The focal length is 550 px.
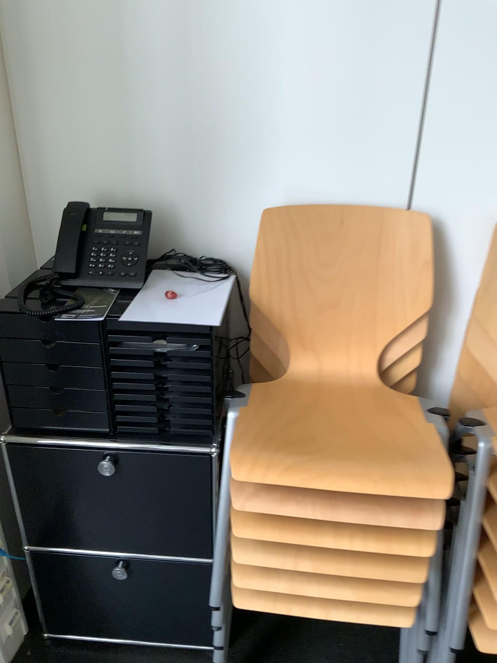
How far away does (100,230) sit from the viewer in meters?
1.37

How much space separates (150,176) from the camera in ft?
4.62

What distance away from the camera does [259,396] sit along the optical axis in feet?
4.21

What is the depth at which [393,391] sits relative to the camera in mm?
1360

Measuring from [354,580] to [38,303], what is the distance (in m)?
0.90

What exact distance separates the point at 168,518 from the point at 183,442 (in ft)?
0.62

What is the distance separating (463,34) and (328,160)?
38 cm

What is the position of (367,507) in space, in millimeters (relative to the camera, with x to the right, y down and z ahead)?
(228, 348, 1046)

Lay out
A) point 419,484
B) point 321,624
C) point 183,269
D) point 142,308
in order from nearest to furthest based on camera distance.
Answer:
1. point 419,484
2. point 142,308
3. point 183,269
4. point 321,624

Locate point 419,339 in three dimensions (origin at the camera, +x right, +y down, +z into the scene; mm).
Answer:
(426, 37, 1367)

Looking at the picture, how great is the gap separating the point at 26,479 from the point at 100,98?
1.03 m

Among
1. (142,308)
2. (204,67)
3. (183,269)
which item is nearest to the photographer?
(142,308)

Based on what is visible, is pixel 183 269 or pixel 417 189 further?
pixel 183 269

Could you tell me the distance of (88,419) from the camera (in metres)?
1.33

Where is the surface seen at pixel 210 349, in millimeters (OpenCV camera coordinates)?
(-83, 56, 1217)

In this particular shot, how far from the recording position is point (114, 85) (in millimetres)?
1327

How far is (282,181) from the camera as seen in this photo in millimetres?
1360

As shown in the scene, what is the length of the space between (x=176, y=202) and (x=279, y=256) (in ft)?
1.03

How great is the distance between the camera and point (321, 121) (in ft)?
4.21

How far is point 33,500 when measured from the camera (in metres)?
1.54

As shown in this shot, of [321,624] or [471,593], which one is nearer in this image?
[471,593]

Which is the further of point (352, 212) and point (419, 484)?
point (352, 212)

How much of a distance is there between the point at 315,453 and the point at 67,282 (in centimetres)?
67
